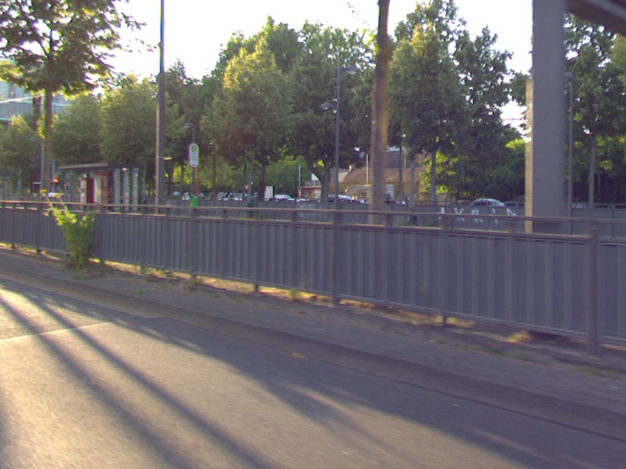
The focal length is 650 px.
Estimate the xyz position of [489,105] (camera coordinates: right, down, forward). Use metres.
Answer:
(9.48, -6.73, 33.90)

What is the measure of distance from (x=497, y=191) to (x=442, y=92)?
3747cm

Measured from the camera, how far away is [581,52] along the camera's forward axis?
2710 centimetres

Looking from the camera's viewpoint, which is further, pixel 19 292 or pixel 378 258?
pixel 19 292

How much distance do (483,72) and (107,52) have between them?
83.1 feet

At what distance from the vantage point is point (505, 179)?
2200 inches

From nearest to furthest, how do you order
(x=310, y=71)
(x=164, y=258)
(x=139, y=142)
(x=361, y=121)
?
1. (x=164, y=258)
2. (x=139, y=142)
3. (x=361, y=121)
4. (x=310, y=71)

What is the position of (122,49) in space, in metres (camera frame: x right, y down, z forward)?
(-4.08, -3.96, 14.95)

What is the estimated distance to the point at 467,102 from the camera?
2146 centimetres

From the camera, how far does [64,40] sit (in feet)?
48.5

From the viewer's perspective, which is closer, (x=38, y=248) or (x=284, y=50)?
(x=38, y=248)

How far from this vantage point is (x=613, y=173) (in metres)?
43.7

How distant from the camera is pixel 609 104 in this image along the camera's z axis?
28701mm

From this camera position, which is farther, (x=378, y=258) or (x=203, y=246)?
(x=203, y=246)

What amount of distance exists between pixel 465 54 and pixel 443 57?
13433 mm

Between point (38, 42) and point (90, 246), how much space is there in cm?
542

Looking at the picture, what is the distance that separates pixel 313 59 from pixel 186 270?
36.9m

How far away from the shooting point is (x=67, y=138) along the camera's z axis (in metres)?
43.2

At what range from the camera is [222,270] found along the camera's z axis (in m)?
8.25

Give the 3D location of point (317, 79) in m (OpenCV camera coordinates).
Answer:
(0.38, -9.90, 42.96)

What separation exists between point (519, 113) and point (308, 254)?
91.4 feet

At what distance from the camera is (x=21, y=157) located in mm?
51897

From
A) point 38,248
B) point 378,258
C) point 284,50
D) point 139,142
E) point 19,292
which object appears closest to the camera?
point 378,258
